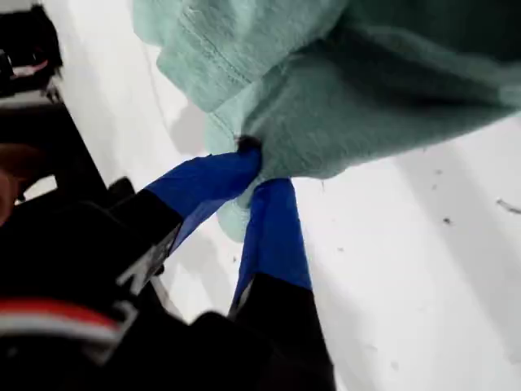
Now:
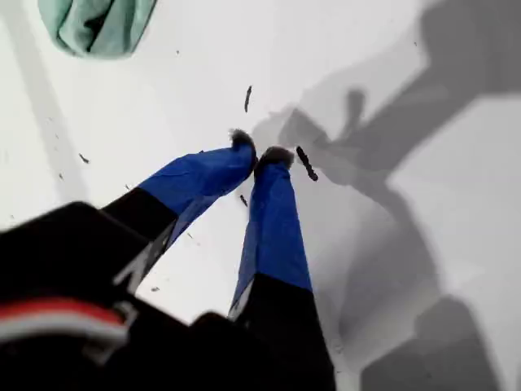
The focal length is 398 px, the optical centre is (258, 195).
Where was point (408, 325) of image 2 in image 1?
out of view
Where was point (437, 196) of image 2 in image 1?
out of view
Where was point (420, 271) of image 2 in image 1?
out of view
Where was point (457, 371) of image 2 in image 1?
out of view
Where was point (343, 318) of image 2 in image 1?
out of view
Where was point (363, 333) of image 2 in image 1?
out of view
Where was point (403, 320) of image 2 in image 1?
out of view
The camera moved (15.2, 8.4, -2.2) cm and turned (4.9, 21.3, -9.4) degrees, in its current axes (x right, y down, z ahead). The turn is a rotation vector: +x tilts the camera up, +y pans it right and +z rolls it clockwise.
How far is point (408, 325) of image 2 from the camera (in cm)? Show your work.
Same point in image 1: out of view, so can't triangulate
Depth ≈ 16.6 cm
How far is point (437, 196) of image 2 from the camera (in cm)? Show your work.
Same point in image 1: out of view, so can't triangulate
Depth ≈ 14.8 cm
